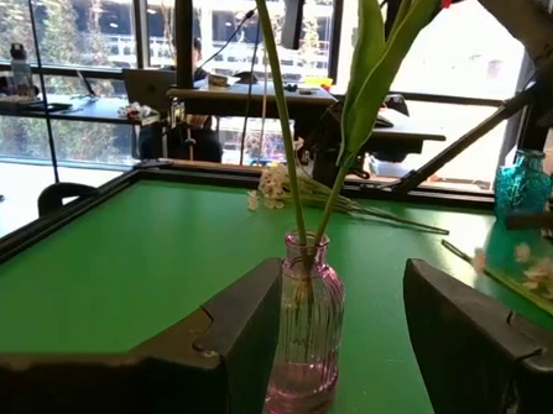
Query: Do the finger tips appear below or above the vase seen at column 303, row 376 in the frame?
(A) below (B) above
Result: B
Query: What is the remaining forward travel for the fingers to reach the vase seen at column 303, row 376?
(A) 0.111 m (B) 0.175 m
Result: A
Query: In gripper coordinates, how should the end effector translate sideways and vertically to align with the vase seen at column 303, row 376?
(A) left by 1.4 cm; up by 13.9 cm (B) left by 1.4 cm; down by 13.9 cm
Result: B
